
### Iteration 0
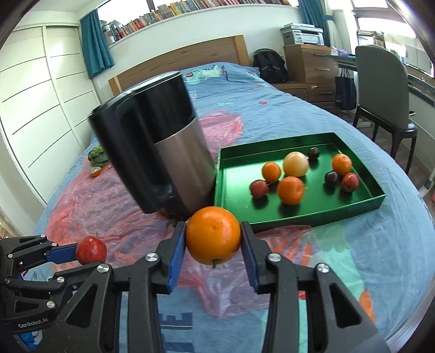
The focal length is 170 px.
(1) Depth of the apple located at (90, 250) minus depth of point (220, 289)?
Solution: Approximately -6.5cm.
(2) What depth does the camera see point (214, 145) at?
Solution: Approximately 42.1cm.
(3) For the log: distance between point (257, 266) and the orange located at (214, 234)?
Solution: Approximately 3.4cm.
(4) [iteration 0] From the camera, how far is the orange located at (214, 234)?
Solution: Approximately 9.9cm.

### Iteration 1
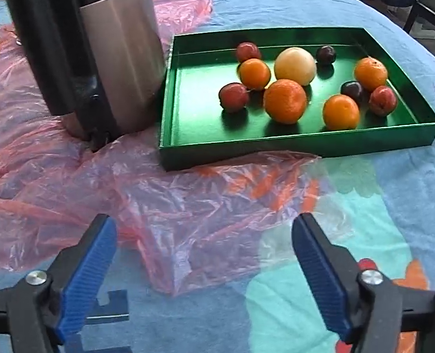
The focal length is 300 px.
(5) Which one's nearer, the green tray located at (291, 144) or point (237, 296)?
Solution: Point (237, 296).
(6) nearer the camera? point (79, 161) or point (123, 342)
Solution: Point (123, 342).

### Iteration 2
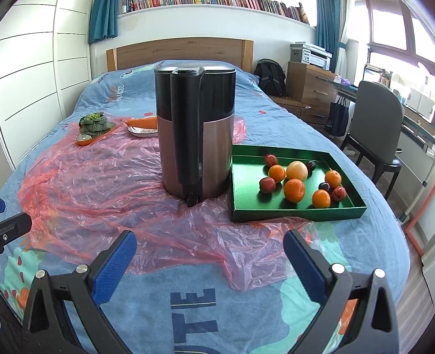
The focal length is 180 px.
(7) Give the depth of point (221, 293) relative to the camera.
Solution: Approximately 19.0cm.
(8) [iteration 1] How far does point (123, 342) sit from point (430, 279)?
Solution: Approximately 24.3cm.
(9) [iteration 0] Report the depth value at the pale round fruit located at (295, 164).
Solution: Approximately 27.6cm.
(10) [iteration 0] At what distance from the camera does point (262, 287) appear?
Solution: Approximately 6.5cm.
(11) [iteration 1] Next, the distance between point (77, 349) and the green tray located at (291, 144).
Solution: Approximately 25.0cm.
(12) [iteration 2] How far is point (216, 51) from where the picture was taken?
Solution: Approximately 144.9cm.
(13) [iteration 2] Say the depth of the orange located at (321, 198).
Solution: Approximately 29.5cm.
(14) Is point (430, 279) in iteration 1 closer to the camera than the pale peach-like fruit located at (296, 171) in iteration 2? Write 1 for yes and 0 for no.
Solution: 1
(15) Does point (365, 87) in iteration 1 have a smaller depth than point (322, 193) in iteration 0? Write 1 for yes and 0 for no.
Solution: 0
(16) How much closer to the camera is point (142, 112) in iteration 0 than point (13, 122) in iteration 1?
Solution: 14.8cm.
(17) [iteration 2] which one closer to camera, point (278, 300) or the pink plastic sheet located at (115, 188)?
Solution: Point (278, 300).
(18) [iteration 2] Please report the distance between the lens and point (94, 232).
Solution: Approximately 24.0cm.
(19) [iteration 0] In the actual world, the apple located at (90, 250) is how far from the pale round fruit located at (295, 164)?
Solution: Approximately 32.1cm.
